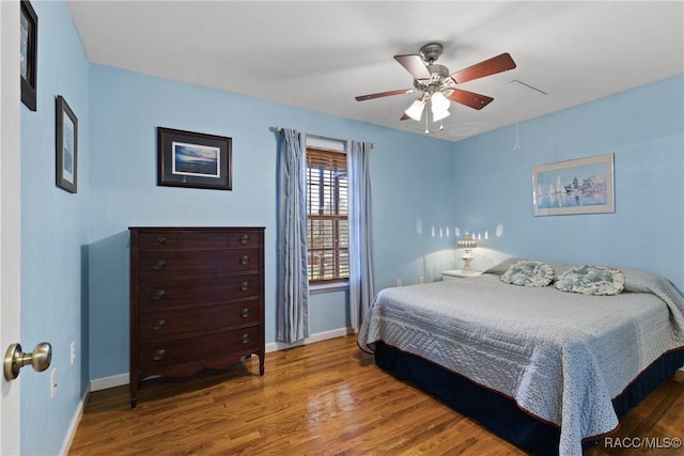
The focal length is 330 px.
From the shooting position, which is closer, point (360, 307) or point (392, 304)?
point (392, 304)

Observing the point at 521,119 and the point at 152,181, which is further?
the point at 521,119

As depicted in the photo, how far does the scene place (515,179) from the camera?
4.00m

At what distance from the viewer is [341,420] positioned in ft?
7.01

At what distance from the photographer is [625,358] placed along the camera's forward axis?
77.5 inches

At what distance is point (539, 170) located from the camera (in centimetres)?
375

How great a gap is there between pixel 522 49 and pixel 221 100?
2.50m

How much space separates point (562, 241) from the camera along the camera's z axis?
356 centimetres

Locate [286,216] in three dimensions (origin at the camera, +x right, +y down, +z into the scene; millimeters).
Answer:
(-549, -117, 3299)

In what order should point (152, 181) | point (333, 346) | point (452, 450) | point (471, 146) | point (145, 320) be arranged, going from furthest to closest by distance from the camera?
point (471, 146) → point (333, 346) → point (152, 181) → point (145, 320) → point (452, 450)

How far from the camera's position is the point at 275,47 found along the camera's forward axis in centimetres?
233

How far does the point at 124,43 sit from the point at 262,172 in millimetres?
1417

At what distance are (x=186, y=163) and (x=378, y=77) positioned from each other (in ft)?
5.94

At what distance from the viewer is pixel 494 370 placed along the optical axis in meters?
2.01

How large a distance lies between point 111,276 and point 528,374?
2947 mm

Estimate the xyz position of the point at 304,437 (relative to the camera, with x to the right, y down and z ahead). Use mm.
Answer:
(-226, 1249, 1972)

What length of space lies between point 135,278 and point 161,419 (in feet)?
3.08

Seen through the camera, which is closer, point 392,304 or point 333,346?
point 392,304

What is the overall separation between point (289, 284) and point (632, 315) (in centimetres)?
267

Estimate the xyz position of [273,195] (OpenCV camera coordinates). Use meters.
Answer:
(-0.69, -0.32, 3.32)

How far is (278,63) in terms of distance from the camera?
256 cm

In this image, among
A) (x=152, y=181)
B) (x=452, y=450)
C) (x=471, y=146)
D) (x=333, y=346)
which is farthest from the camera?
(x=471, y=146)

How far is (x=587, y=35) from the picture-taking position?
7.22 feet
